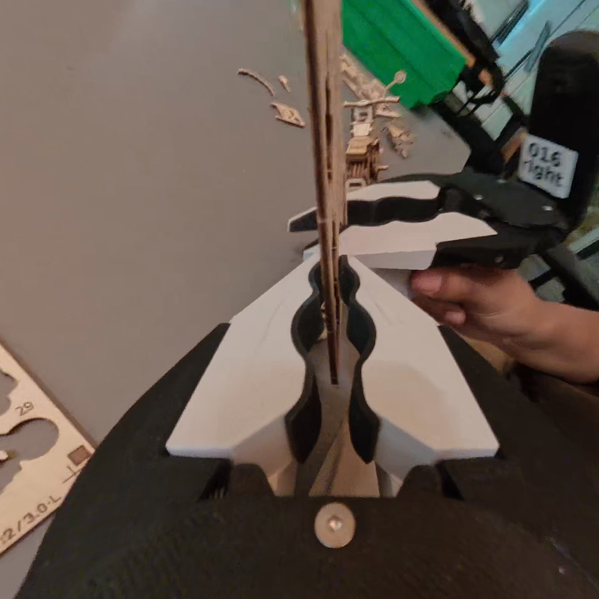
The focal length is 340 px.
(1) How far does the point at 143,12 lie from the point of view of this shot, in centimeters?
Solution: Roughly 27.5 centimeters from the viewpoint.
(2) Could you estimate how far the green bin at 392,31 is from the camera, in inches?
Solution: 20.5 inches, roughly.
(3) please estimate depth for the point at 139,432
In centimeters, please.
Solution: Roughly 7.2 centimeters from the viewpoint.
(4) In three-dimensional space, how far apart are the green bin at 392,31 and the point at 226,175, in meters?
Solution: About 0.501 meters apart.
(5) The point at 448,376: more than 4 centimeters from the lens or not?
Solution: yes
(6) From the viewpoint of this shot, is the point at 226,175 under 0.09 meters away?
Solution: no
